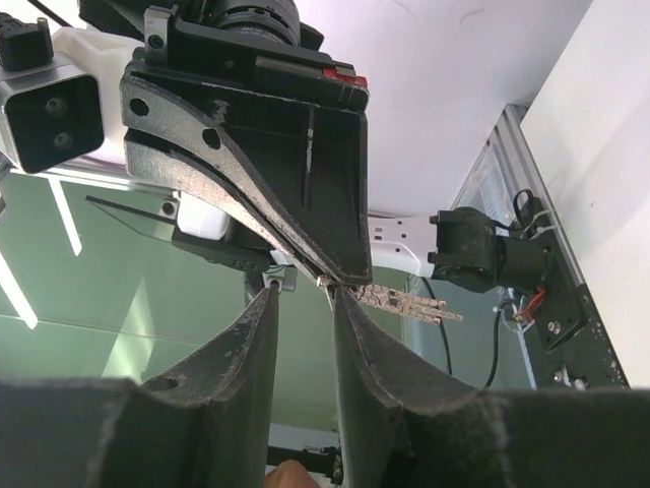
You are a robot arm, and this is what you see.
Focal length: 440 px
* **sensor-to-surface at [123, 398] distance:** 3.2 cm
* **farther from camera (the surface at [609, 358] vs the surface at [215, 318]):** The surface at [215, 318]
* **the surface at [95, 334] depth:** 169.3 cm
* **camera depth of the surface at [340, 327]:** 11.3 cm
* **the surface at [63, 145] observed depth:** 19.6 cm
